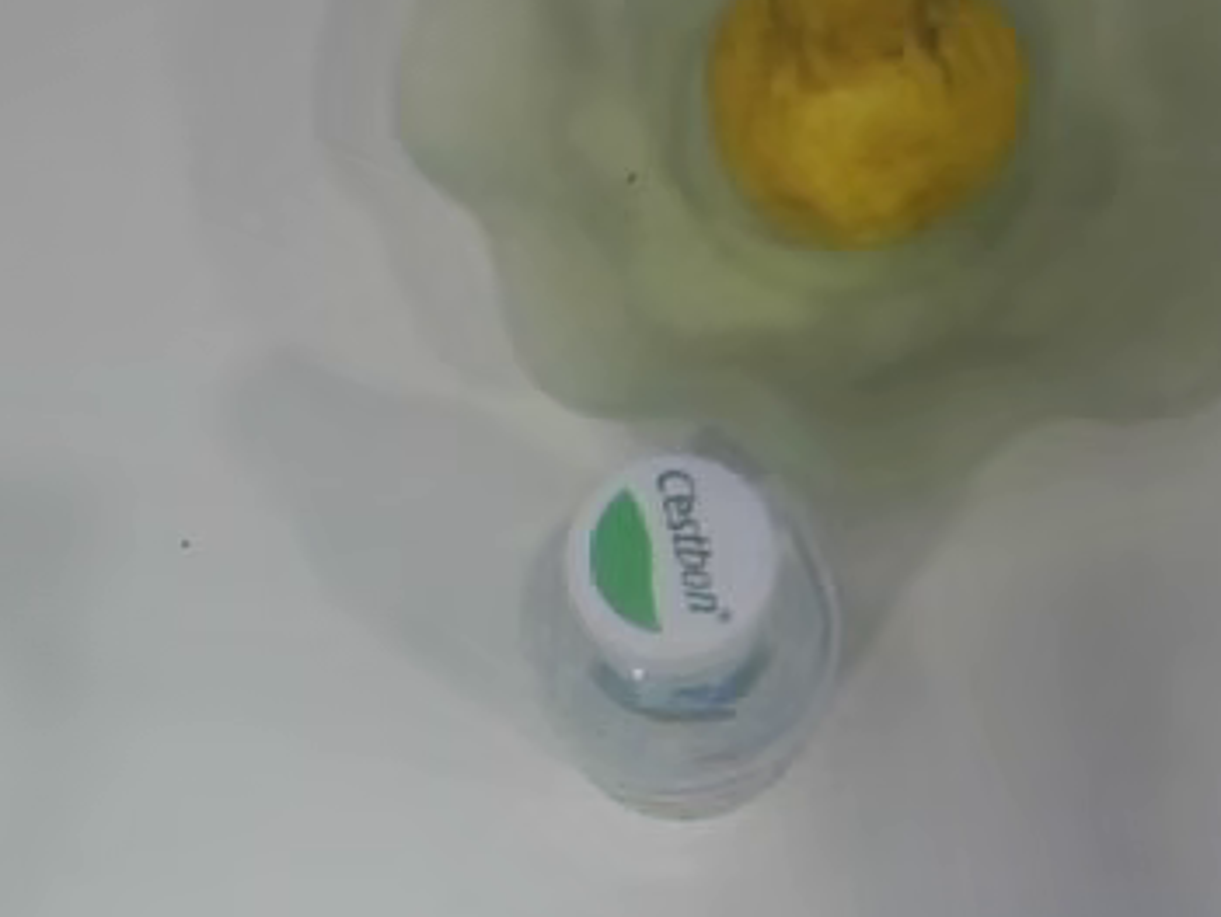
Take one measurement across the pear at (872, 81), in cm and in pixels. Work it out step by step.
Real span: about 7.0 cm
Edge pixels: (709, 81), (1027, 81)
Span in pixels = 1027 - 709 = 318 px
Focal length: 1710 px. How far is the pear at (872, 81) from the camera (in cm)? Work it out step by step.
Distance from the camera = focal length * real span / span in pixels = 1710 * 7.0 / 318 = 37.6 cm
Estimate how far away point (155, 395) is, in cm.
45.7
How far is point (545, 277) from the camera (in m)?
0.417
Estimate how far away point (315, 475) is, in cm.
44.7
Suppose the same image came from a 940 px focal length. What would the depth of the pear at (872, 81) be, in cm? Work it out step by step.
Distance from the camera = focal length * real span / span in pixels = 940 * 7.0 / 318 = 20.7 cm
